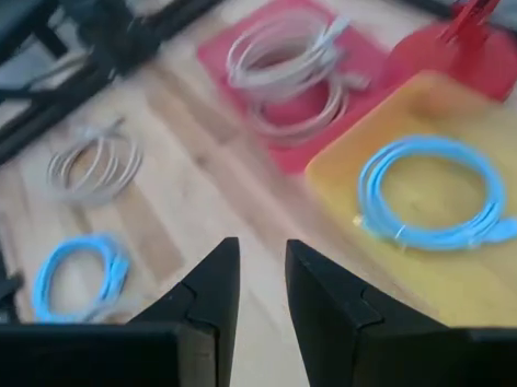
[INFO] the light blue coil located at (487,229) left-right relation to gripper: right
[INFO] the light blue coil located at (487,229) forward offset from the fingertips along the gripper's axis: 0.215 m
